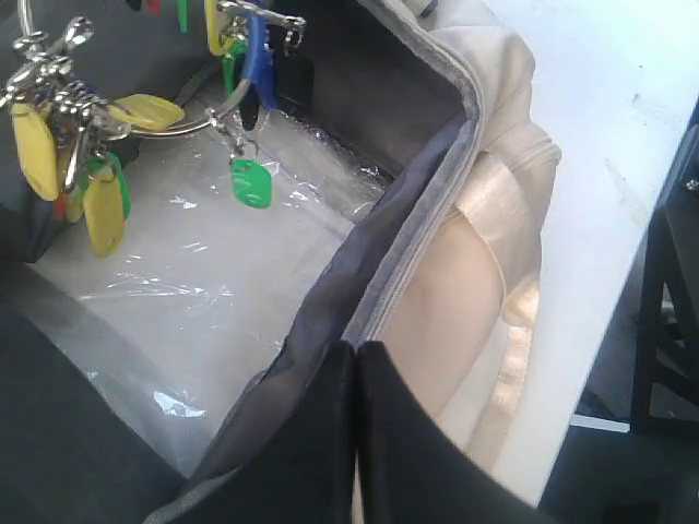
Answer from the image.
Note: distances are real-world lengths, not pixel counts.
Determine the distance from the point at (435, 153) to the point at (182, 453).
20.9 centimetres
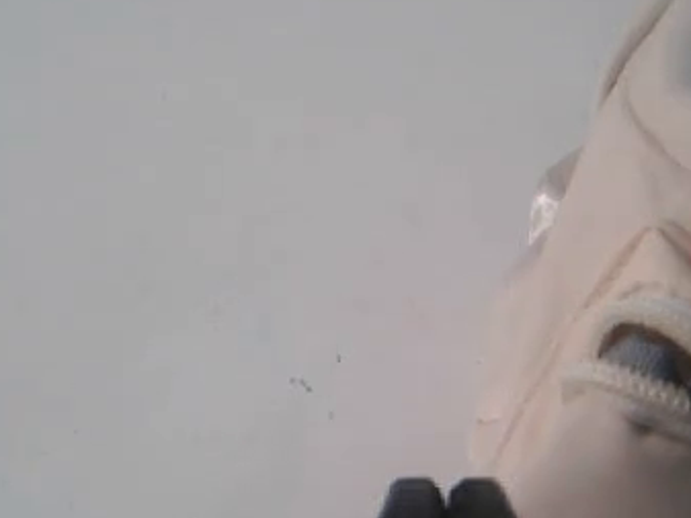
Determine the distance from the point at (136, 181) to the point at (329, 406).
15.3 centimetres
